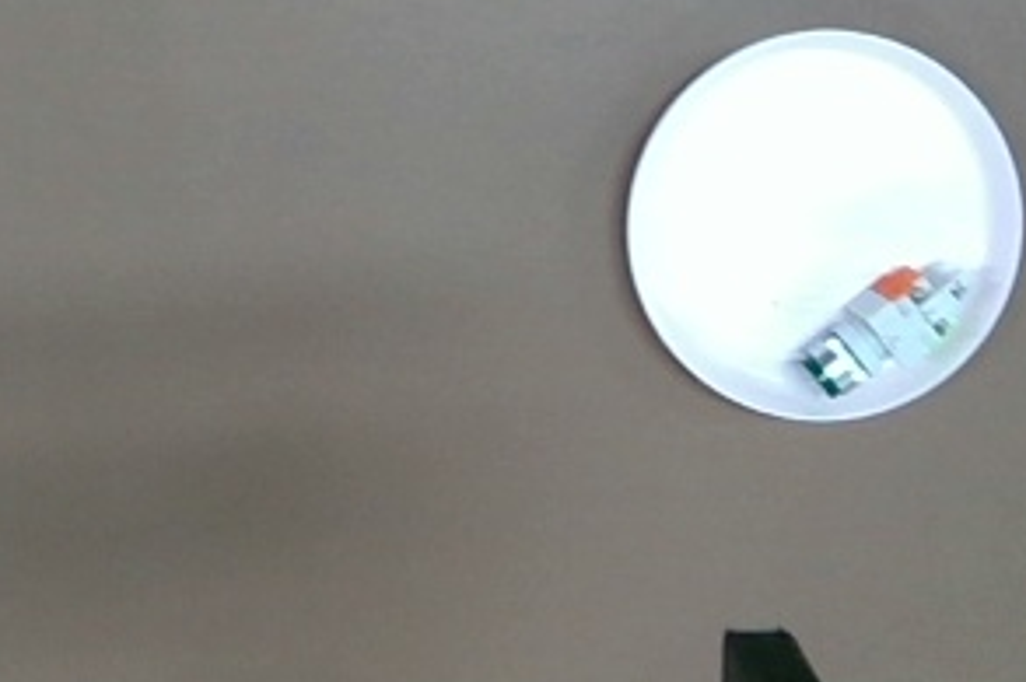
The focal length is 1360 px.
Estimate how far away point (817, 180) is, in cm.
64.4
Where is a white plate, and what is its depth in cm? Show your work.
Position in the image: (821, 162)
Endpoints: (628, 227), (1020, 227)
Size in pixels = 1020 - 628 = 392 px
Actual size: about 18.4 cm
Depth = focal length * actual size / size in pixels = 1360 * 18.4 / 392 = 63.8 cm
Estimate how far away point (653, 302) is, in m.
0.64
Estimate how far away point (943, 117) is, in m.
0.64
